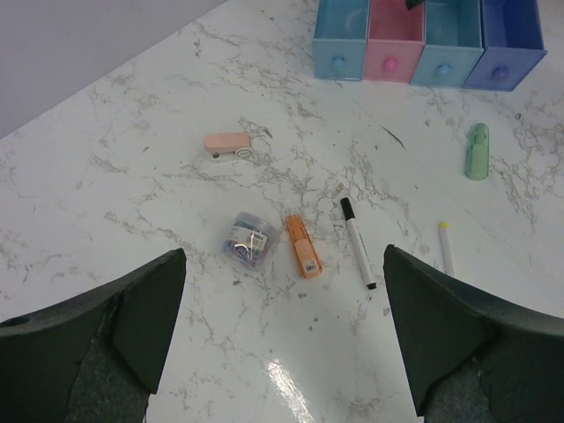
Which side of the frame should the arm head for if it wants to avoid the green eraser seen at (477, 151): right or left? Answer: left
Looking through the wrist camera, on which side of the gripper would you not find the pink eraser seen at (228, 144): right or left? Answer: right
